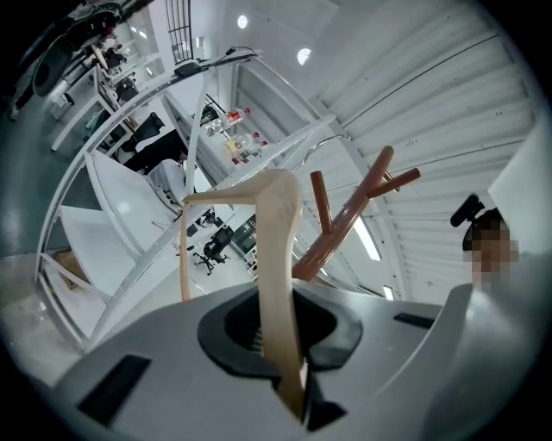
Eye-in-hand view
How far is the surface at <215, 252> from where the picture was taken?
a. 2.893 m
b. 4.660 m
a
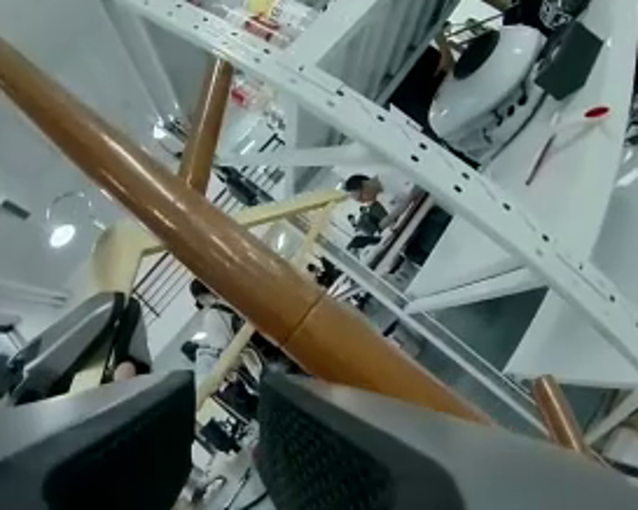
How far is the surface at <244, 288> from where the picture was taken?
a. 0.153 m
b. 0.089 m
a
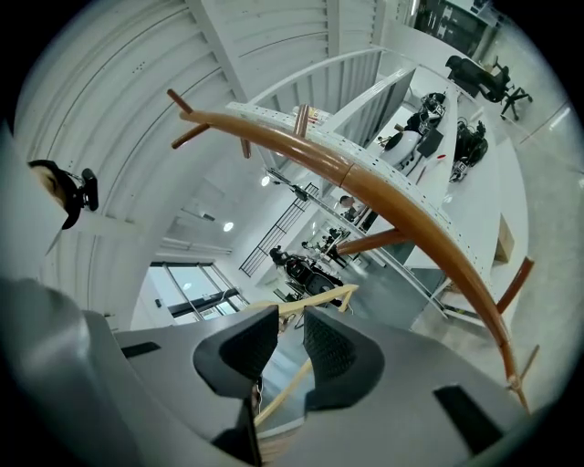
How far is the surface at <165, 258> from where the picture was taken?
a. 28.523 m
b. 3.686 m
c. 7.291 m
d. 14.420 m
b
